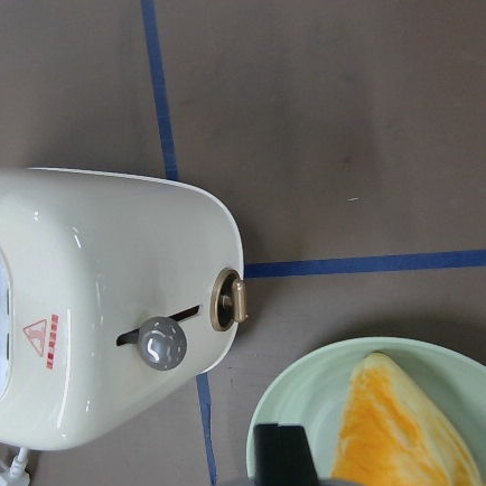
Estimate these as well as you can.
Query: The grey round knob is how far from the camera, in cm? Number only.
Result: 23.8
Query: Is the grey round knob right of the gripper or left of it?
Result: left
